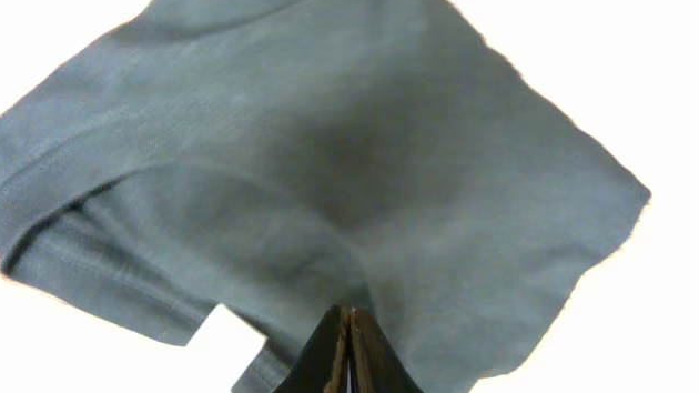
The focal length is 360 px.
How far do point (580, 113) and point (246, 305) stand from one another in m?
0.197

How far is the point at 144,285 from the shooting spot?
19.0cm

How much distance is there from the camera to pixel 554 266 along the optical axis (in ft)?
0.616

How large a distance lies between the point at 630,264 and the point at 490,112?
0.362 feet

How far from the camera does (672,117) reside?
177 millimetres

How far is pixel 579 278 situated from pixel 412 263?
9.0cm

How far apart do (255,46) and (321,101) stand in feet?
0.144

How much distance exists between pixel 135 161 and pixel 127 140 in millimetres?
12

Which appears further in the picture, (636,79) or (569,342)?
(569,342)

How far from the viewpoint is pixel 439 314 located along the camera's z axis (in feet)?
0.619

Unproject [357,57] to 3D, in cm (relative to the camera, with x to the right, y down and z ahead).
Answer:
(0.4, -6.9, 17.7)

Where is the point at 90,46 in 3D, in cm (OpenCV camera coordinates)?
(-13.8, -8.0, 18.8)

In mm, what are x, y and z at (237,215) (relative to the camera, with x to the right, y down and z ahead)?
(-57, 10, 184)

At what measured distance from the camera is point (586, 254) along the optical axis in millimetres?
187

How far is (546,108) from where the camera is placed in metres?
0.180

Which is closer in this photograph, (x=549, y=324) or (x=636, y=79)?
(x=636, y=79)

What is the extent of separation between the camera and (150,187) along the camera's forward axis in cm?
18.4

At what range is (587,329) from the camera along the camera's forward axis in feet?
0.643

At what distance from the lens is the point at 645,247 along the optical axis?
0.614 ft

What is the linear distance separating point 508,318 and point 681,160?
117mm
